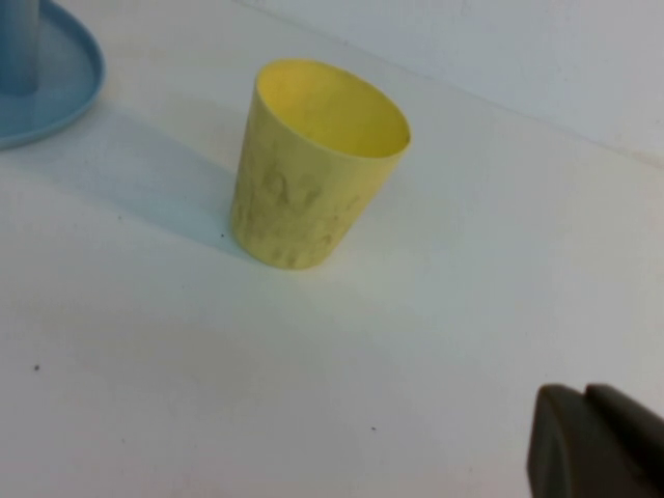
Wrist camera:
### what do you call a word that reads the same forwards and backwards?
it's called a palindrome.

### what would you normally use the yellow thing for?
holding drinks

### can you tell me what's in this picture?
a yellow cup sits on a pale surface, with part of a round blue object in the top left corner and a dark gripper at the bottom right.

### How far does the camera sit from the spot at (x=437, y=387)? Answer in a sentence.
The spot at (x=437, y=387) is at a depth of 31.6 centimetres.

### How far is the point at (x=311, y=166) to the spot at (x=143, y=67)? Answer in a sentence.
The 3D distance between the point at (x=311, y=166) and the spot at (x=143, y=67) comes to 19.8 centimetres.

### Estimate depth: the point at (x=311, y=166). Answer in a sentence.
From where the picture was taken, the point at (x=311, y=166) is about 27.2 centimetres away.

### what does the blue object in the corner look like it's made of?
probably plastic

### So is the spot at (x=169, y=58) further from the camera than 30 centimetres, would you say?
Yes.

